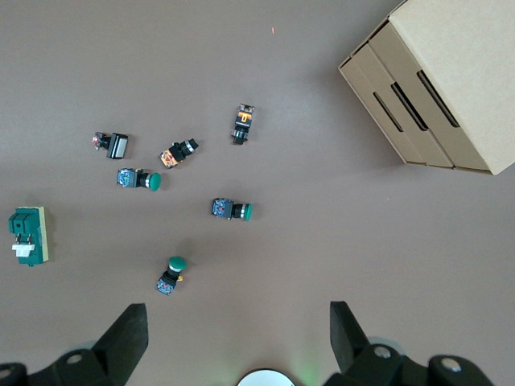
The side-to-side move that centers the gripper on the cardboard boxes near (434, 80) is 23 centimeters right.
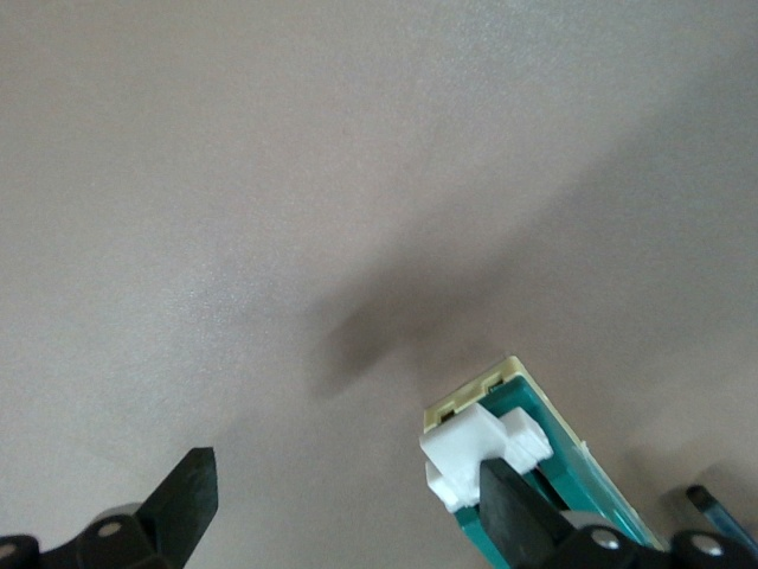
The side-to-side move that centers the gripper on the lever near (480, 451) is 4 centimeters right.
